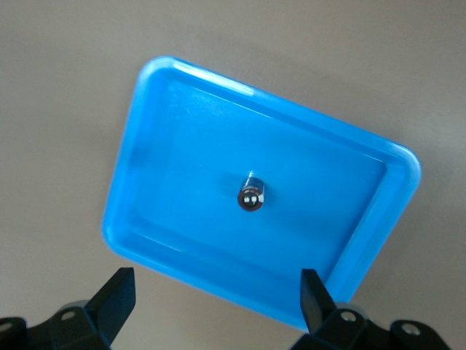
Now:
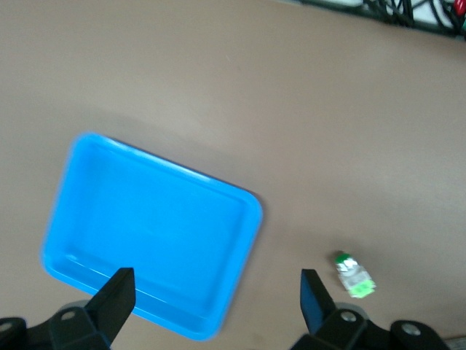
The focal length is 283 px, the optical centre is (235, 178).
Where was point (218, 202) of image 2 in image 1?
[347, 157]
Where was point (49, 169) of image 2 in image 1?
[97, 111]
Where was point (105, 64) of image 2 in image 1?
out of view
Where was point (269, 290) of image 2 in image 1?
[401, 270]
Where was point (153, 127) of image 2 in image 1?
[254, 45]
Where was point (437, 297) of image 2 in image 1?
out of view
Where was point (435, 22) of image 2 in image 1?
out of view
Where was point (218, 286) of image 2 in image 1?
[335, 265]
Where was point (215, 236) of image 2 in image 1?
[337, 203]
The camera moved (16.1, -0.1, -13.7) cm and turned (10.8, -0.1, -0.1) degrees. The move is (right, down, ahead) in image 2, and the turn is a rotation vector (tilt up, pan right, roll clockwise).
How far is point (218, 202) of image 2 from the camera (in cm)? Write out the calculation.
In image 1: (347, 157)
Lens distortion: small
Without the rotation = (347, 157) rotated by (-10.8, 0.1, 0.1) degrees = (348, 211)
Disparity in x = 348 − 218 = 130 px
Pixels from centre = 348 − 235 = 113 px
Depth = (focal length × move right − pixels from centre × move ahead) / disparity = (283 × 16.1 − 113 × (-13.7)) / 130 = (4556.3 − (-1548.1)) / 130 = 6104.4 / 130 = 47.0 cm
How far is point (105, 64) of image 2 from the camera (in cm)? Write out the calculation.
In image 1: out of view, so can't triangulate
Depth by eye ≈ 47.9 cm
